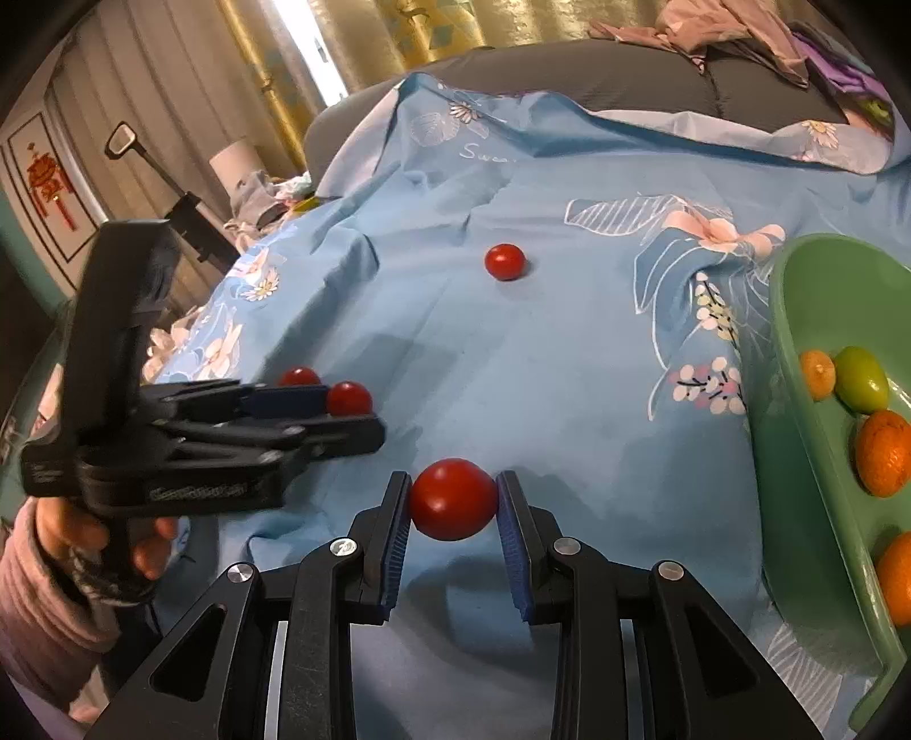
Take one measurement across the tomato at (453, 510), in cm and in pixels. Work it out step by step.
Actual span ≈ 2.8 cm
Edge pixels: (453, 458), (453, 541)
Apparent span = 541 - 458 = 83 px
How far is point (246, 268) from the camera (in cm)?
45.6
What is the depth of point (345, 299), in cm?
28.6
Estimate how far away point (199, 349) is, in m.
0.348
